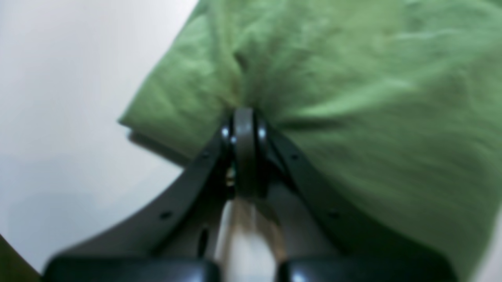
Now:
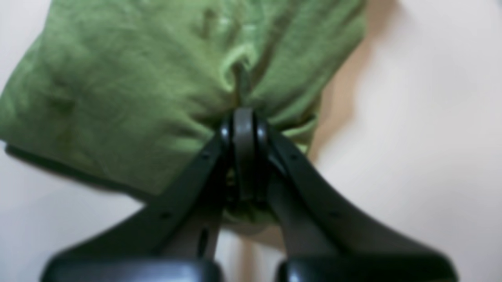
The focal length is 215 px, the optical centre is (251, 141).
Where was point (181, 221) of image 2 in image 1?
on the gripper
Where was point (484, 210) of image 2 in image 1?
out of view
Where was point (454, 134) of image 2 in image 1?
out of view
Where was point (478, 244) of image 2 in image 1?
out of view
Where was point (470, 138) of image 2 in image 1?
out of view
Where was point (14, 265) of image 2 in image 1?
hidden
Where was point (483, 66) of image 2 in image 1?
out of view
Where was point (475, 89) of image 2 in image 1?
out of view
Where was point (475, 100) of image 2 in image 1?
out of view
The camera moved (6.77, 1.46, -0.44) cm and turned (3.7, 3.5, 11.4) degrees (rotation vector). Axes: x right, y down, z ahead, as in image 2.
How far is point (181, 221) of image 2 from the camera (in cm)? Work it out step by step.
In image 1: it moves with the camera, so can't triangulate
Estimated depth: about 5.5 cm
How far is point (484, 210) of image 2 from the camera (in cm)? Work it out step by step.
In image 1: out of view, so can't triangulate
Estimated depth: about 14.0 cm
